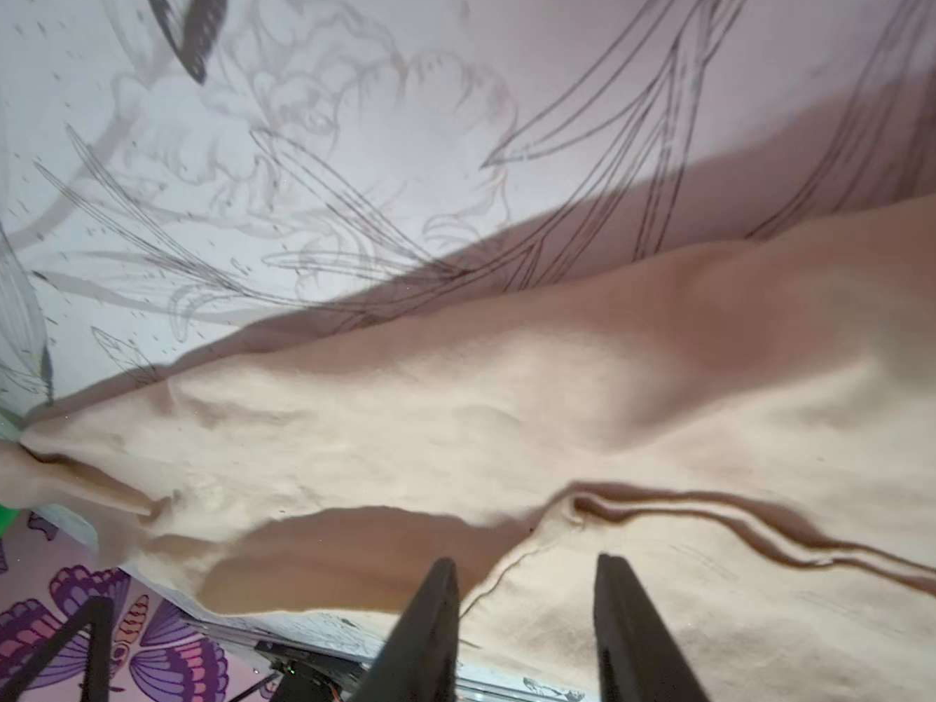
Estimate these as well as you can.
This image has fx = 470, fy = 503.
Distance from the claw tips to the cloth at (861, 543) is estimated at 92 mm.
